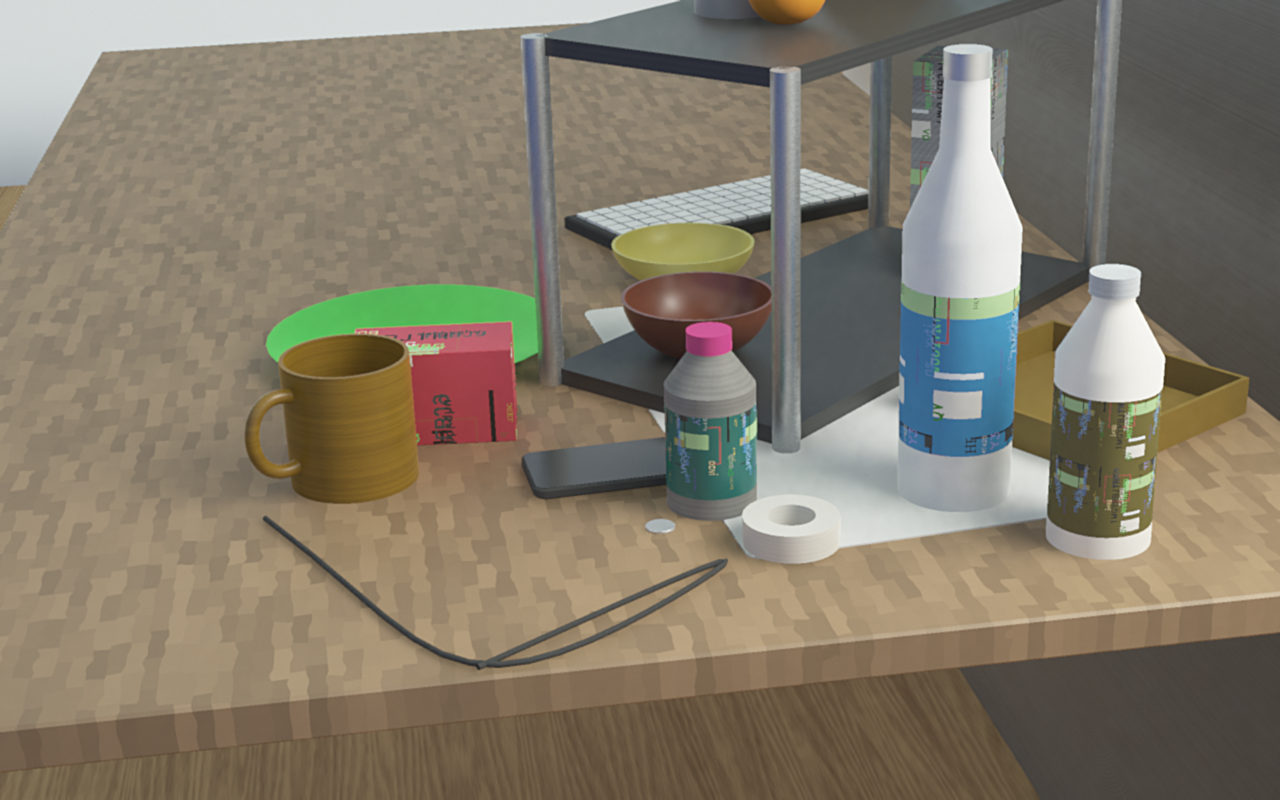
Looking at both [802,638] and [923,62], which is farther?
[923,62]

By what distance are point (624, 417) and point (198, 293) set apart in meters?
0.52

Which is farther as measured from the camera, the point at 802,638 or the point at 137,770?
the point at 137,770

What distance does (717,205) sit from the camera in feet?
6.21

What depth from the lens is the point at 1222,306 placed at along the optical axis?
1.87m

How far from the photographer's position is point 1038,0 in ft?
4.92

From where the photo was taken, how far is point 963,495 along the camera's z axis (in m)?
1.24

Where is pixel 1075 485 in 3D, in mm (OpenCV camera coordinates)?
(271, 53, 1169)

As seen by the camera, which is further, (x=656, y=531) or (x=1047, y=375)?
(x=1047, y=375)

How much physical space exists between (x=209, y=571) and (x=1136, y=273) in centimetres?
61.0

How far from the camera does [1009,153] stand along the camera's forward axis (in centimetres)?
245.4

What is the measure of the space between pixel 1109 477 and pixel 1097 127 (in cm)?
56.1

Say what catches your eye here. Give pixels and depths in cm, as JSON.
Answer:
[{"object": "bottle", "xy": [959, 309], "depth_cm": 119.5}, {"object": "keyboard", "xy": [721, 207], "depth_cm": 188.7}]

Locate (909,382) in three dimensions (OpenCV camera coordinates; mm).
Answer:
(177, -12, 1235)

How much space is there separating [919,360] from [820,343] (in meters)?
0.30

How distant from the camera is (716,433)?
1223 millimetres

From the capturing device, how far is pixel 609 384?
1453 millimetres

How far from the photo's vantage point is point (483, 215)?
1948mm
